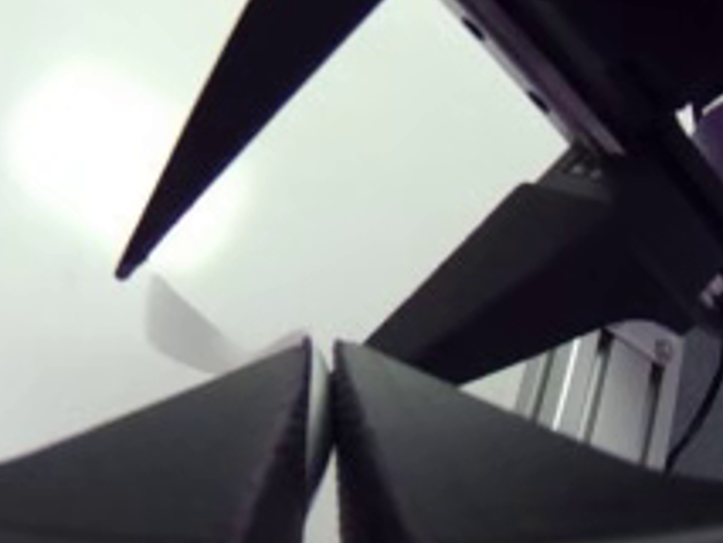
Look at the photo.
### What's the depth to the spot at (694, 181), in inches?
5.6 in

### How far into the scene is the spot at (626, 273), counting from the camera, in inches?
5.5 in

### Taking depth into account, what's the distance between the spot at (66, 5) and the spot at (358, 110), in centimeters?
16.8 cm

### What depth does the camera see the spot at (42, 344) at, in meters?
0.294 m

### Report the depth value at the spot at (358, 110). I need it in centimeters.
41.8 cm

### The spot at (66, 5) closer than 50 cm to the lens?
yep

